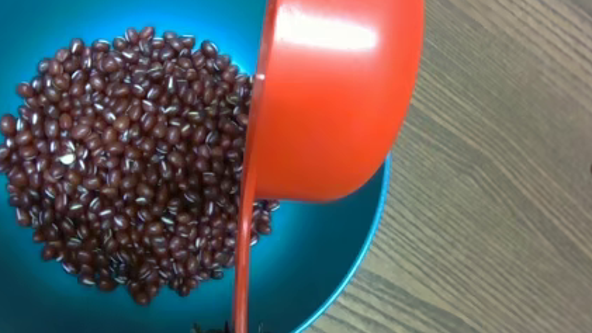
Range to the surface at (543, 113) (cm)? It's about 34 cm away.
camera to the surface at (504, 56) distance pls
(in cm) It's about 34 cm away.
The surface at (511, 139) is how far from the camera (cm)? 33 cm or so.
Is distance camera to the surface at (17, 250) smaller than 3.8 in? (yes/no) no
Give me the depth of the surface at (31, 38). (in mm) Roughly 182 mm from the viewpoint.
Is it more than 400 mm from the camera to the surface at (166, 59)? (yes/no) no
